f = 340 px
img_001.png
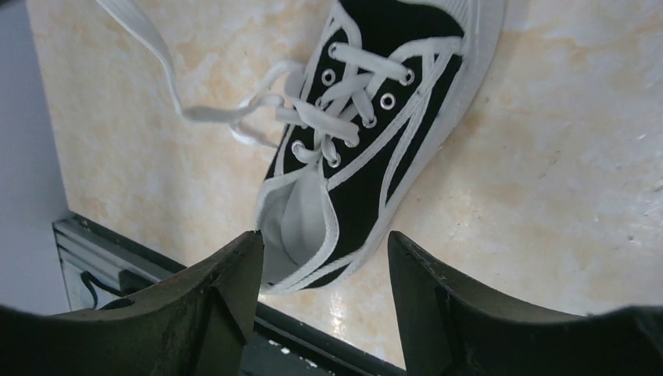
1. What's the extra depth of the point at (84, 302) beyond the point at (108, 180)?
about 0.136 meters
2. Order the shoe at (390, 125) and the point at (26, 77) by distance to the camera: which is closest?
the shoe at (390, 125)
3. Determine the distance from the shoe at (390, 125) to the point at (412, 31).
about 0.049 meters
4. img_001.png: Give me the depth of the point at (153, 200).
about 0.412 meters
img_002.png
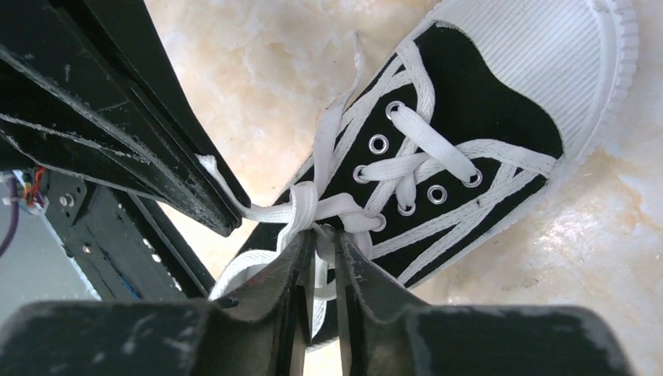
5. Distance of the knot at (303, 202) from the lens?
about 0.129 meters
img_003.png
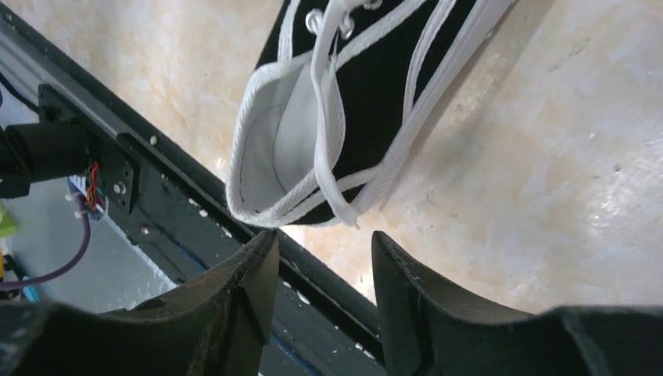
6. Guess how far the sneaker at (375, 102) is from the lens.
about 0.145 meters
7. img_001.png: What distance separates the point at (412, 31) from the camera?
about 0.176 meters
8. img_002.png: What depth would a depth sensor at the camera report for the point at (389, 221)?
about 0.152 meters
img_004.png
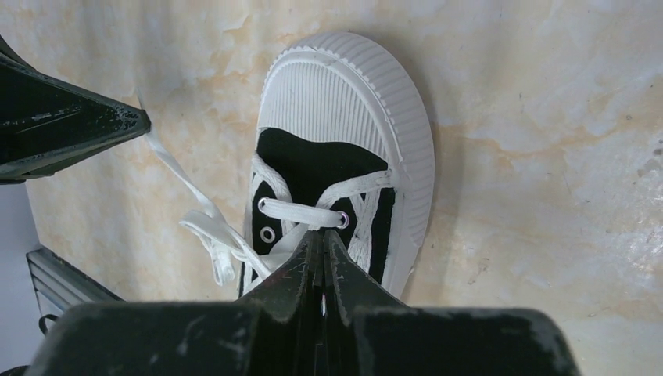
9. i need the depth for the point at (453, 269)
about 0.183 meters
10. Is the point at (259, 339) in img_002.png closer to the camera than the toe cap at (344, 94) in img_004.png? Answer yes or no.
yes
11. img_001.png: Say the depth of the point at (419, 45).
about 0.172 meters
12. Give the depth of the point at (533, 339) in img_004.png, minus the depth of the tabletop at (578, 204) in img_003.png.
-0.133 meters
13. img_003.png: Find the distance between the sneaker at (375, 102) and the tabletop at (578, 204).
about 0.114 meters
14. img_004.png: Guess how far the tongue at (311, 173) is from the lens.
about 0.166 meters
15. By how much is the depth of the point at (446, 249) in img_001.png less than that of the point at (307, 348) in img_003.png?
0.054 meters
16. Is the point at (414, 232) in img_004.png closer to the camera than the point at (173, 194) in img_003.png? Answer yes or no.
yes
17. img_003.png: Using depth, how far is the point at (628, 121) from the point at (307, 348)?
about 0.270 meters
